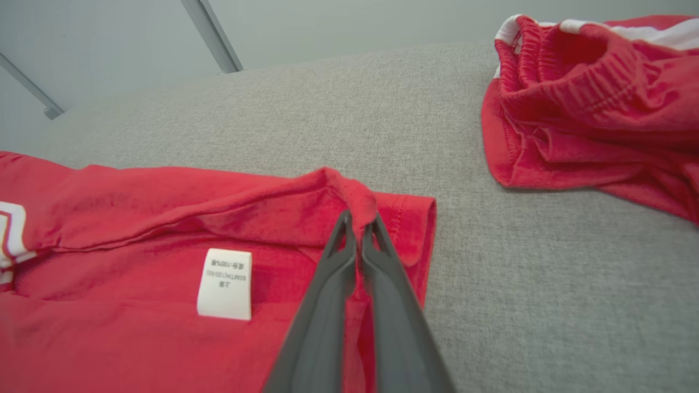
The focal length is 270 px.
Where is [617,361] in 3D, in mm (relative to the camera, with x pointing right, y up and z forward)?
(92, -58, 87)

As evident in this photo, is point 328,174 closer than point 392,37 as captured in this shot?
Yes

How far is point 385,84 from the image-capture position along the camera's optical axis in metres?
0.23

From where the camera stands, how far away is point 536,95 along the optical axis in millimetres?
123

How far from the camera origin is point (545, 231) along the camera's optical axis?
0.12 metres

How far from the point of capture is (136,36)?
0.64m

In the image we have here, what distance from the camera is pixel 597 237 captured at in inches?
4.41

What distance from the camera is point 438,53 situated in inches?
9.97

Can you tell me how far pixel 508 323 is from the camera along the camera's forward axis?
0.10 meters

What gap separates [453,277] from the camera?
116 mm

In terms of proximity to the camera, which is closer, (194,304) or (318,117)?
(194,304)

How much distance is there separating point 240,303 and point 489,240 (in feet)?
0.38

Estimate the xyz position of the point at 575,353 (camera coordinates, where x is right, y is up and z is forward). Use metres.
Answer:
(0.079, -0.057, 0.092)

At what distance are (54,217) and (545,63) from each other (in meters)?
0.35

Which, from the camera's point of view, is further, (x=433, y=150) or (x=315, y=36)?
(x=315, y=36)

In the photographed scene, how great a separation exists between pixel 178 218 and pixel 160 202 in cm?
3.1

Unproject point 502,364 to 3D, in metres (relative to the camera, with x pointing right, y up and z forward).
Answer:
(0.055, -0.062, 0.095)

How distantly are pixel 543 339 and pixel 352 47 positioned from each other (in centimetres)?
59.7

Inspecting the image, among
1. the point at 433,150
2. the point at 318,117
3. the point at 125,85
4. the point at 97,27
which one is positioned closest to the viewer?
the point at 433,150

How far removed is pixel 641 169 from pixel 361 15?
532 mm

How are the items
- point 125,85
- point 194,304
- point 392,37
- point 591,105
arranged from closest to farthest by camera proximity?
1. point 591,105
2. point 194,304
3. point 392,37
4. point 125,85

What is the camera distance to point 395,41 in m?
0.53
